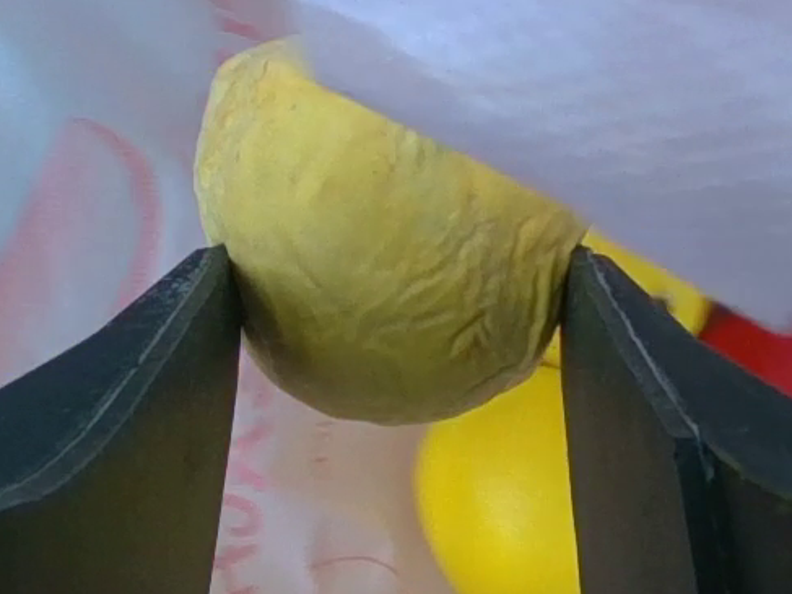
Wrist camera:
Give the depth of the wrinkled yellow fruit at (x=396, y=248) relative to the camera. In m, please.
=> 0.132 metres
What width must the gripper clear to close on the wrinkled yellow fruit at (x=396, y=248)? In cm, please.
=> 5.2 centimetres
